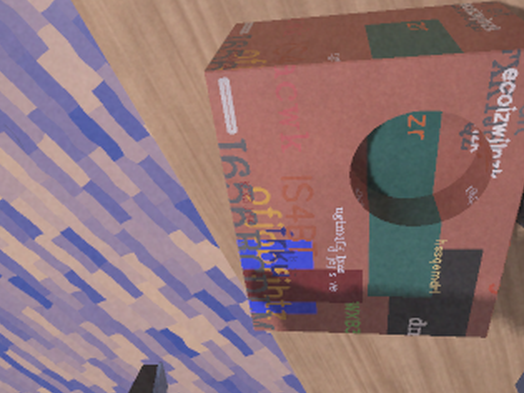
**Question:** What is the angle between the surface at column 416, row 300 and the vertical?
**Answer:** ~90 deg

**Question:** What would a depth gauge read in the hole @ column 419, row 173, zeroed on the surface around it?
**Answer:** ~1.6 cm

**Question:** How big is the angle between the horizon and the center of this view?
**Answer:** ~53 deg

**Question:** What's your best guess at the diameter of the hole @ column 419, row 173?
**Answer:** ~4.1 cm

